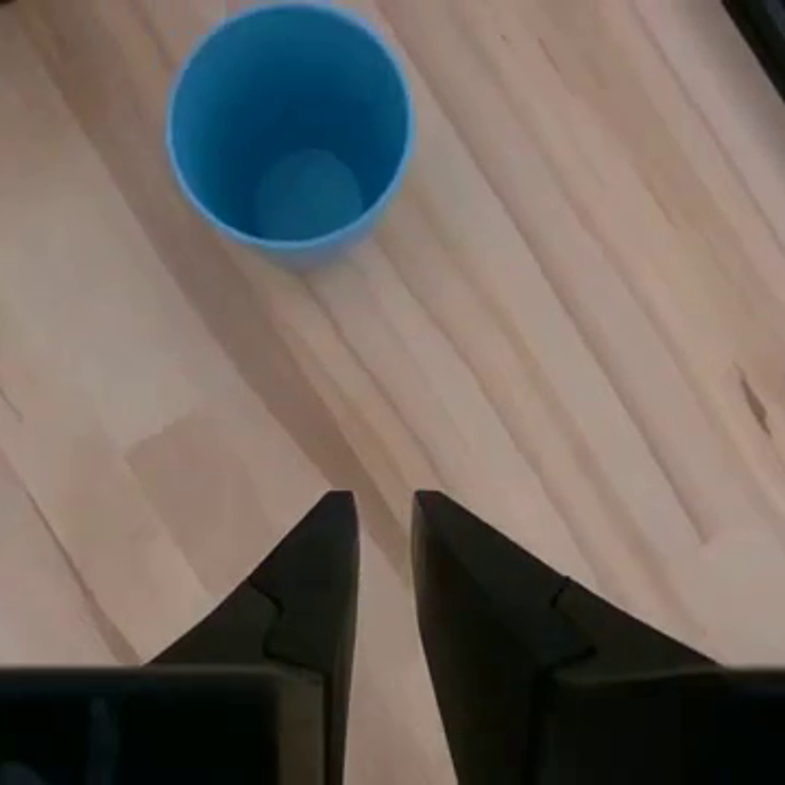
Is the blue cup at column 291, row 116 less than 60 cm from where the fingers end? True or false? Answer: True.
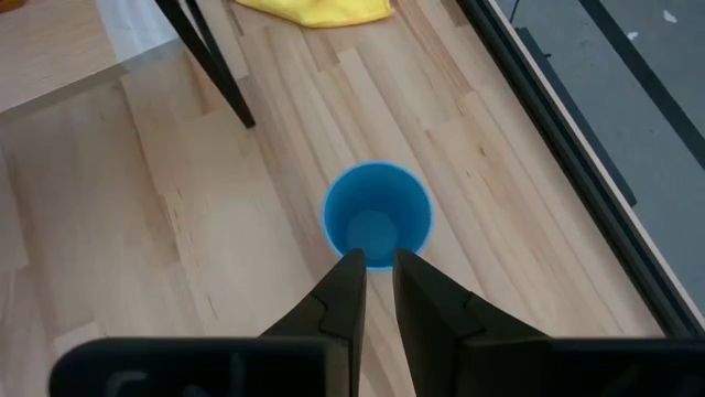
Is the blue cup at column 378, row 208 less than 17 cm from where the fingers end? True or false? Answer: False.
